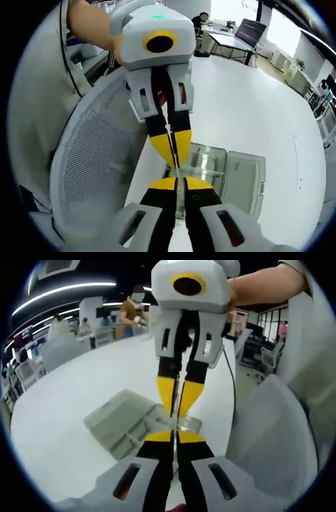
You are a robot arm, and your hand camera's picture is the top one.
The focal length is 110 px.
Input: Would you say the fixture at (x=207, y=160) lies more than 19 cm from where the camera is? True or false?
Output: True.
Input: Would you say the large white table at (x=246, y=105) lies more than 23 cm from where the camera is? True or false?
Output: True.
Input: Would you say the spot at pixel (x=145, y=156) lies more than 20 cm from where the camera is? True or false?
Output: True.
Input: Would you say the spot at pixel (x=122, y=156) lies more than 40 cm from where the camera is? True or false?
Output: False.
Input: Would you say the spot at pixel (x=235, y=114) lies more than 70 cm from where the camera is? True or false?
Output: False.
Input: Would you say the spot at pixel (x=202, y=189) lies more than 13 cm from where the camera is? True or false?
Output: False.
